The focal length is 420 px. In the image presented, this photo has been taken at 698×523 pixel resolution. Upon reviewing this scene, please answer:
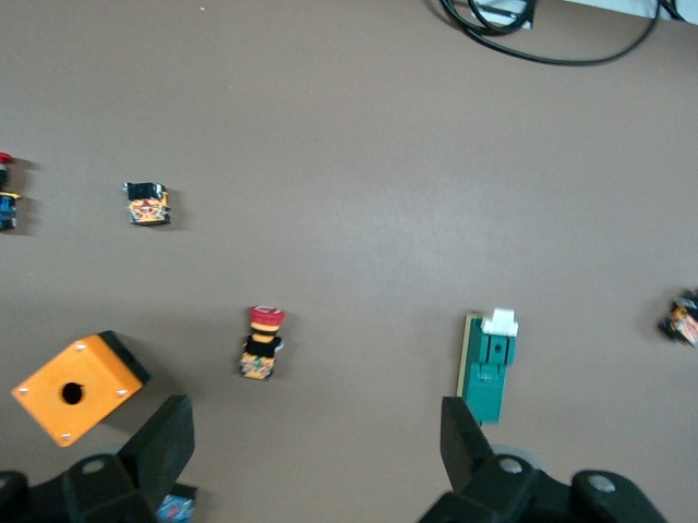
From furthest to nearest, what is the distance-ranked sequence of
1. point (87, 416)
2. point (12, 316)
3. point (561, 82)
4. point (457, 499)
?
point (561, 82)
point (12, 316)
point (87, 416)
point (457, 499)

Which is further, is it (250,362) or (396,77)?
(396,77)

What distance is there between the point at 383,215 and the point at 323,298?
11.7cm

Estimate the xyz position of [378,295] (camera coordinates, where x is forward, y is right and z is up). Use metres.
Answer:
(0.488, 0.031, -0.034)

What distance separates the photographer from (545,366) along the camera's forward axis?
0.512 metres

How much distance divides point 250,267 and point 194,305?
7.4 cm

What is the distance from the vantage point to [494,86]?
0.502 m

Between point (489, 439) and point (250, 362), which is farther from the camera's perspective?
point (489, 439)

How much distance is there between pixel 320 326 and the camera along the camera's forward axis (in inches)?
18.94

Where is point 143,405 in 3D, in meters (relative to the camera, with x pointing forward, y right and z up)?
(0.461, -0.229, -0.153)

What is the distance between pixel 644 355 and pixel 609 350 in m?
0.048

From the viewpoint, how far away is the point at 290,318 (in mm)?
477

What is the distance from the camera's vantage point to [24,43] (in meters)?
0.444

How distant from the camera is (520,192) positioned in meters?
0.507

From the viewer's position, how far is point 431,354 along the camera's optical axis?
0.496m

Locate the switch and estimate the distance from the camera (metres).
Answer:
[486, 369], 0.473 metres

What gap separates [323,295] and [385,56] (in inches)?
11.27

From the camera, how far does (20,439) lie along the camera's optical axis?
447 millimetres
